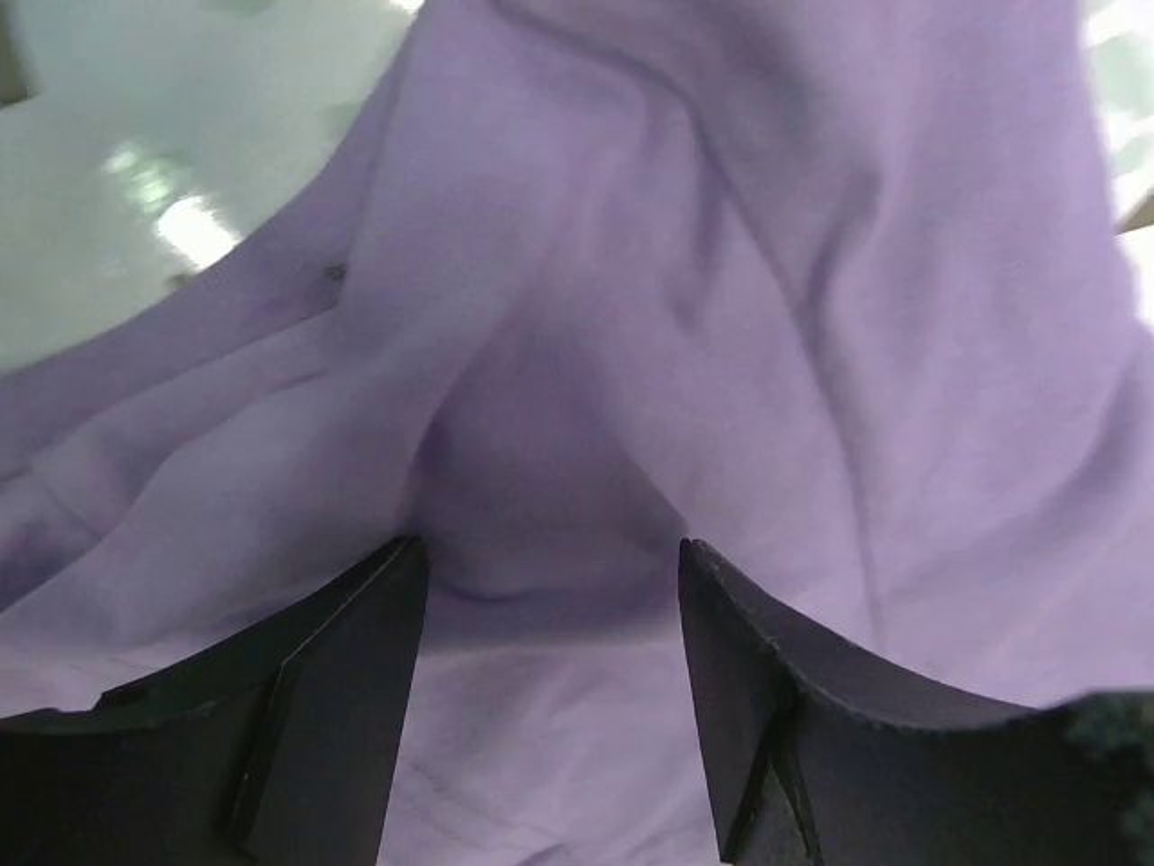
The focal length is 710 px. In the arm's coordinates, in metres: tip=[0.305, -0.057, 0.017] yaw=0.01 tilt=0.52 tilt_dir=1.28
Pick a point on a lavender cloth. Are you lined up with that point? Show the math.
Lavender cloth: at (760, 278)
Going straight down, the gripper lands at: (549, 555)
Offset right in the image ≈ 0.043 m
Offset up in the image ≈ 0.057 m
Image right, in the arm's axes = (cos(yaw), sin(yaw)) = (cos(0.01), sin(0.01)) = (1.000, 0.010)
Image up, in the arm's axes = (-sin(yaw), cos(yaw)) = (-0.010, 1.000)
Move = offset right × image right + offset up × image up = 0.043 × (1.000, 0.010) + 0.057 × (-0.010, 1.000) = (0.042, 0.057) m
Goal = tip + move = (0.305, -0.057) + (0.042, 0.057) = (0.347, 0.000) m
Distance to move = √(0.042² + 0.057²) = 0.071 m
Lined up (within 0.02 m)? 0.071 ≥ 0.02, so no
